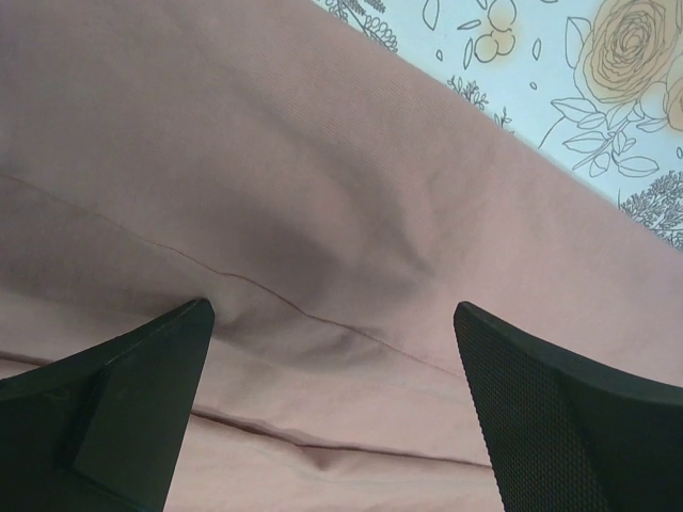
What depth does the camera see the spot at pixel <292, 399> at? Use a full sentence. The camera is separated from the spot at pixel <292, 399> by 18.6 cm.
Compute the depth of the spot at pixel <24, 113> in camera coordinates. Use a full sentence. The scene depth at the spot at pixel <24, 113> is 10.8 cm.
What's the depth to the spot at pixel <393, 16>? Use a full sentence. From where the picture was taken, the spot at pixel <393, 16> is about 11.7 cm away.
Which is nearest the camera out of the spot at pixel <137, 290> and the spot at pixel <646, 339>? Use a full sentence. Comparing how far the spot at pixel <137, 290> and the spot at pixel <646, 339> are from the camera, the nearer is the spot at pixel <137, 290>.
